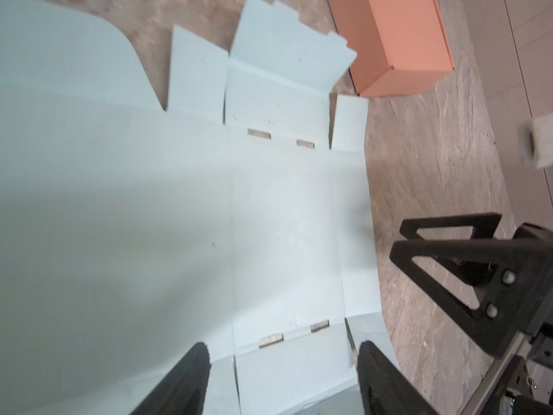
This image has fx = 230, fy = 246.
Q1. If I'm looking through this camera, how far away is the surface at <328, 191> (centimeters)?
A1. 21.4 cm

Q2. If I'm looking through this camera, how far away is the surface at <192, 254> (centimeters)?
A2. 14.8 cm

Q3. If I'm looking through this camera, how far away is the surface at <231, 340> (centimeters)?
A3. 15.1 cm

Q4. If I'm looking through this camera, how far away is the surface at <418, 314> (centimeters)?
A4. 25.4 cm

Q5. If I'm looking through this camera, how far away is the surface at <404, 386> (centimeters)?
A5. 6.3 cm

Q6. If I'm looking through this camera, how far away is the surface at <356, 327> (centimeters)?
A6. 20.5 cm

